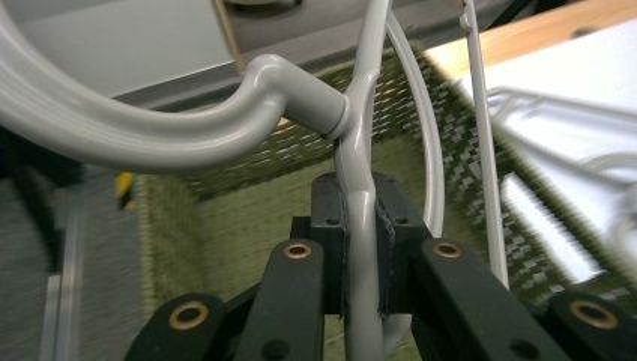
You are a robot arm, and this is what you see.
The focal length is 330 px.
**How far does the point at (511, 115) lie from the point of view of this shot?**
39.3 cm

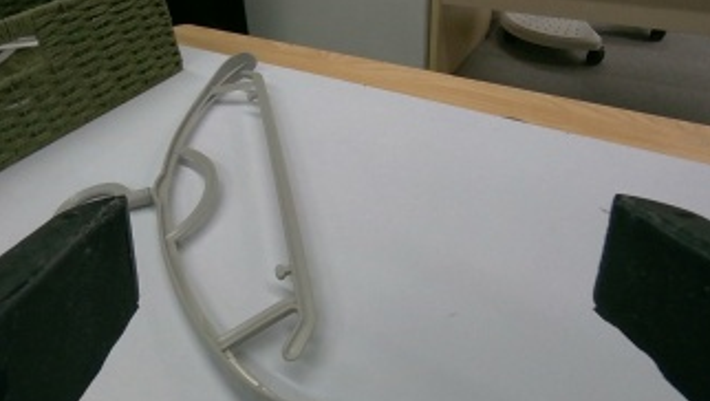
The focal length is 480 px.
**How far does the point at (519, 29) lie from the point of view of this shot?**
179.2 cm

